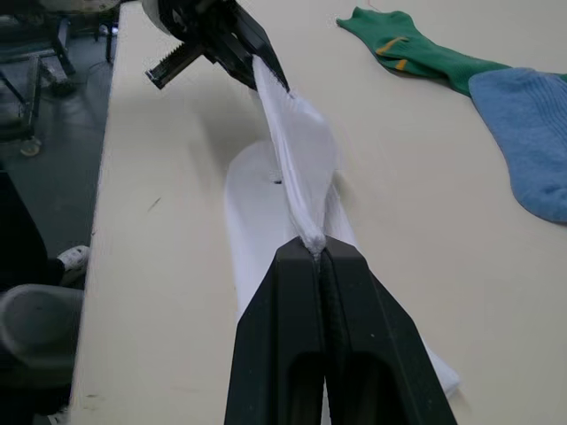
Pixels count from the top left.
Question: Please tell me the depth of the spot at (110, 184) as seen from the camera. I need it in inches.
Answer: About 10.9 inches from the camera.

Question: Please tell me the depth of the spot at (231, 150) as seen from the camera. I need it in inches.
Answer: About 11.5 inches from the camera.

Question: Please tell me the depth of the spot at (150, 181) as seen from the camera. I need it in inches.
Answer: About 10.8 inches from the camera.

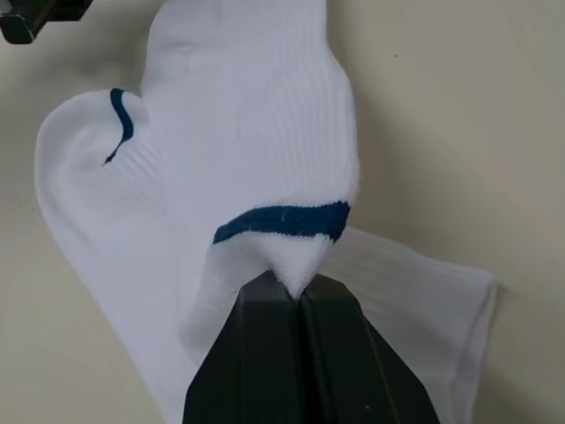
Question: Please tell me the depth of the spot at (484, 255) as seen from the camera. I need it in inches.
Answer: About 5.3 inches from the camera.

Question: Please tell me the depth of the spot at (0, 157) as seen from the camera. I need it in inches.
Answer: About 10.5 inches from the camera.

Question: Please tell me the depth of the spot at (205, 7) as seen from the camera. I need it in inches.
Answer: About 8.7 inches from the camera.

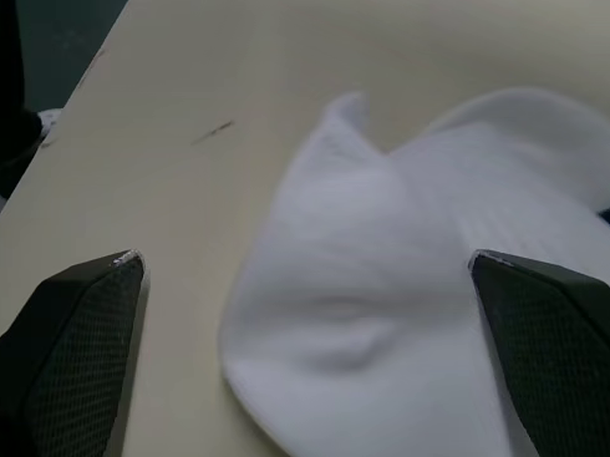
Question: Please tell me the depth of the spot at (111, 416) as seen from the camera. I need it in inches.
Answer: About 3.3 inches from the camera.

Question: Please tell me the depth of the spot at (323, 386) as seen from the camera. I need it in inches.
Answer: About 3.6 inches from the camera.

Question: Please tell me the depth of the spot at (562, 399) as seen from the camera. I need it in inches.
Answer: About 3.0 inches from the camera.

